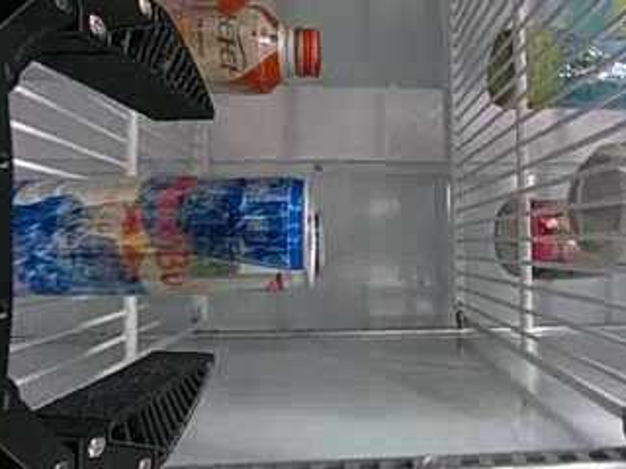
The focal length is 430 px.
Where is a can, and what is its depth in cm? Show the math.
Pixel: (128, 235)
Endpoints: (162, 176), (166, 289)
Span in pixels = sqrt((166 - 162)^2 + (289 - 176)^2) = 113 px
Actual span: about 4.8 cm
Depth = focal length * actual span / span in pixels = 430 * 4.8 / 113 = 18.3 cm
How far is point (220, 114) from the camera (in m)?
0.467
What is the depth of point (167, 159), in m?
0.445
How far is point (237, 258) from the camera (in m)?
0.174
